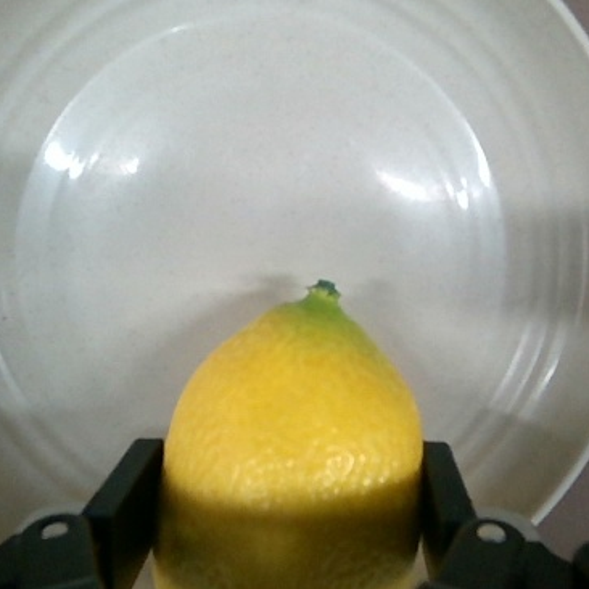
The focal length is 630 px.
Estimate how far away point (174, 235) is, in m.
0.161
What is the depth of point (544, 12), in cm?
15.3
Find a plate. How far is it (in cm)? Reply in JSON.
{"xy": [208, 87], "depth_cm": 15.8}
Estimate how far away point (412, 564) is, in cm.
13.5
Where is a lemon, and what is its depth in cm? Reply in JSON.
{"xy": [287, 518], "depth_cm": 12.1}
